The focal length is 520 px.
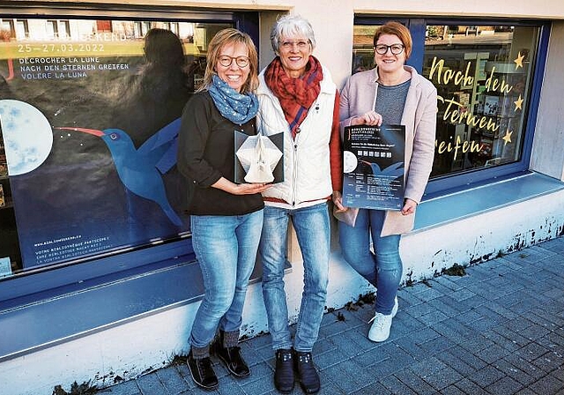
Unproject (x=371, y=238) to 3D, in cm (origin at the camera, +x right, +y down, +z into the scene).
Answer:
(63, 29, 365)

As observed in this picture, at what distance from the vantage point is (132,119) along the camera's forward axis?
10.6ft

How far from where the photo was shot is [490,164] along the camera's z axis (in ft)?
17.7

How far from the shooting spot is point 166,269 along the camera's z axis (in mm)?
3379

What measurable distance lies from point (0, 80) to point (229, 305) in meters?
1.70

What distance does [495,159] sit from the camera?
5438mm

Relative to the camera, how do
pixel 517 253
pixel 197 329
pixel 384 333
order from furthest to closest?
pixel 517 253 → pixel 384 333 → pixel 197 329

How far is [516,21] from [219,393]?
4236 mm

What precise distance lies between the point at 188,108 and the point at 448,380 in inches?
87.5

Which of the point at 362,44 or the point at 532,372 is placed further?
the point at 362,44

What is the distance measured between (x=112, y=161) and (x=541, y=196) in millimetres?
3996

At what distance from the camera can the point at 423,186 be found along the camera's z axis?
3254 millimetres

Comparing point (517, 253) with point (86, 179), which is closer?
point (86, 179)

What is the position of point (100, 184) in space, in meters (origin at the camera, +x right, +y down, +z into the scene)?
(-1.13, -0.08, 3.22)

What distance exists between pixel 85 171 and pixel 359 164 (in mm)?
1657

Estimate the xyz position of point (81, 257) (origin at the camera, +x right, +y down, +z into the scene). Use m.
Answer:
(-1.25, 0.37, 3.25)

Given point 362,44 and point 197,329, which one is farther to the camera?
point 362,44

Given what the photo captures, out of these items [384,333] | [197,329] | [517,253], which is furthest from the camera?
[517,253]

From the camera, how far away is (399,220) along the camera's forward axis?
3.31m

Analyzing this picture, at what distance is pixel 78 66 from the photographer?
2.94 metres

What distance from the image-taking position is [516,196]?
192 inches

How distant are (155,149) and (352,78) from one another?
134cm

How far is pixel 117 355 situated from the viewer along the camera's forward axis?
9.72 ft
